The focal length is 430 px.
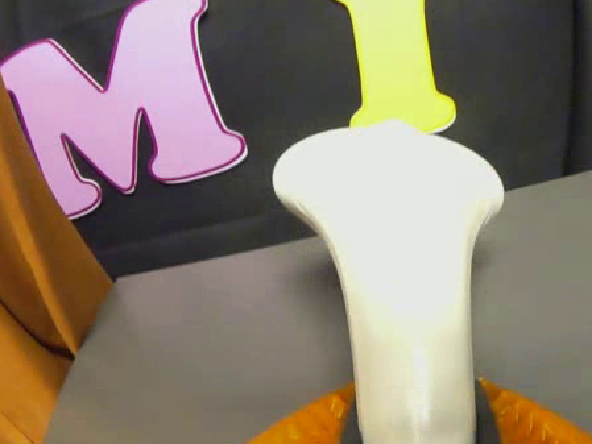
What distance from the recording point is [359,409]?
0.396 ft

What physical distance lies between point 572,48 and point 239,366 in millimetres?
786

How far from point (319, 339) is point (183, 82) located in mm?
521

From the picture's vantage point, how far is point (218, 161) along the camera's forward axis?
674mm

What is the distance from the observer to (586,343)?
159 millimetres

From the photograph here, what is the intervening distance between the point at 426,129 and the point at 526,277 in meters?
0.52

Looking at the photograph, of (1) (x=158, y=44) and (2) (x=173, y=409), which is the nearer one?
(2) (x=173, y=409)

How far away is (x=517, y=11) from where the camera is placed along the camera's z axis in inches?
22.49

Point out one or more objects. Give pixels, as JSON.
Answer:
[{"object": "garment steamer", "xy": [400, 294]}]

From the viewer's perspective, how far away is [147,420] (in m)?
0.21

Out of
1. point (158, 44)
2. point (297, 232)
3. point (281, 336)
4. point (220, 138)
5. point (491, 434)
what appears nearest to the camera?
point (491, 434)

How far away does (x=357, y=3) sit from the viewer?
566mm

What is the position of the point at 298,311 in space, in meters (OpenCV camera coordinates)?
(0.000, 0.062, 0.258)

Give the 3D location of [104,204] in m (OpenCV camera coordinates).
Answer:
(-0.335, -0.029, 0.694)

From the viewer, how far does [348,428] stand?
0.11 metres

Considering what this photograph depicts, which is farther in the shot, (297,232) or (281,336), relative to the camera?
(297,232)

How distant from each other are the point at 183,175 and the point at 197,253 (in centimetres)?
16.5

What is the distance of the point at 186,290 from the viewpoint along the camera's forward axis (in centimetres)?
31.4
